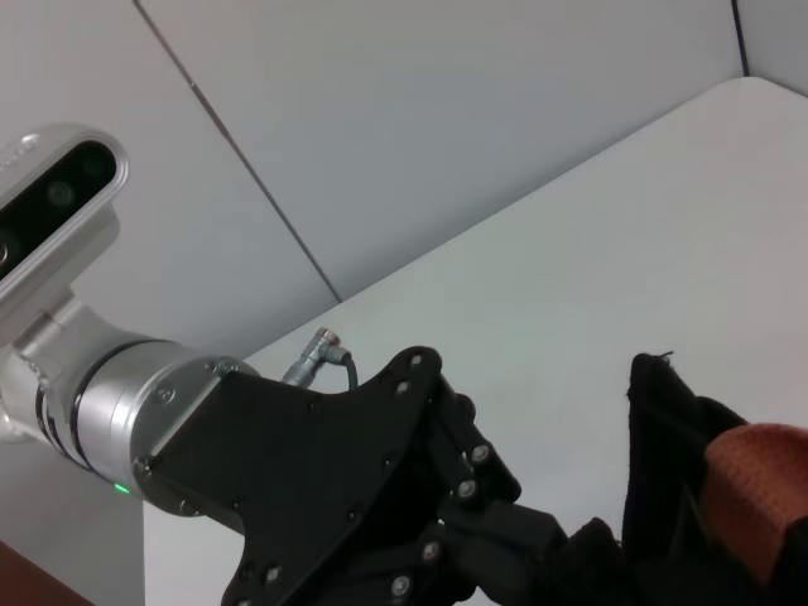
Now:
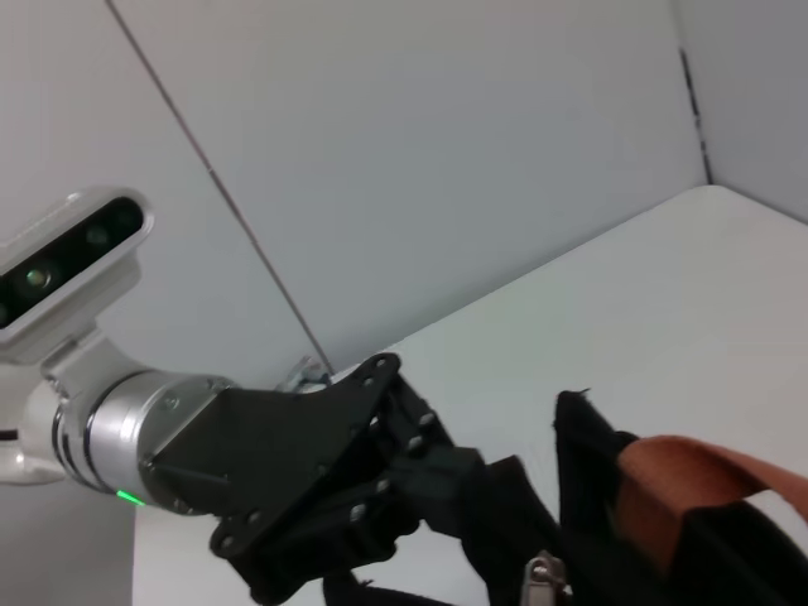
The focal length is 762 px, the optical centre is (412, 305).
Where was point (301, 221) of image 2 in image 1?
[298, 139]
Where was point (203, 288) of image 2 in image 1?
[197, 218]
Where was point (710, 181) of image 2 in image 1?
[746, 72]
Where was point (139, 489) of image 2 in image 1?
[137, 490]
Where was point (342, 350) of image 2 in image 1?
[350, 278]
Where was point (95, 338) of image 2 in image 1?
[71, 309]
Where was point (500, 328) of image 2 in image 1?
[520, 248]
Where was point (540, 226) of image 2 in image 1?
[560, 132]
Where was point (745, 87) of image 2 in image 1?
out of view
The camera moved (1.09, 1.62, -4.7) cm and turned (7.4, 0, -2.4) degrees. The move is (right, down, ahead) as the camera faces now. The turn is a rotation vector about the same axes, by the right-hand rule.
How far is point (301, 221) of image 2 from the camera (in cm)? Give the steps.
Match in image 1: (298, 139)
Lens distortion: small
Corrected for the turn = (298, 139) rotated by (-7.4, 0, 2.4) degrees = (305, 235)
Disparity in y = 235 − 221 = 14 px
Pixels from centre = 235 − 305 = -70 px
Depth = (focal length × move down − pixels from centre × move ahead) / disparity = (762 × 1.62 − (-70) × (-4.7)) / 14 = (1234.44 − 329) / 14 = 905.44 / 14 = 64.7 cm
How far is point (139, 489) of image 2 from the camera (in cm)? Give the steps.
Match in image 1: (137, 490)
Lens distortion: small
Corrected for the turn = (137, 490) rotated by (-7.4, 0, 2.4) degrees = (116, 586)
Disparity in y = 586 − 489 = 97 px
Pixels from centre = 586 − 305 = 281 px
Depth = (focal length × move down − pixels from centre × move ahead) / disparity = (762 × 1.62 − 281 × (-4.7)) / 97 = (1234.44 − (-1320.7)) / 97 = 2555.14 / 97 = 26.3 cm
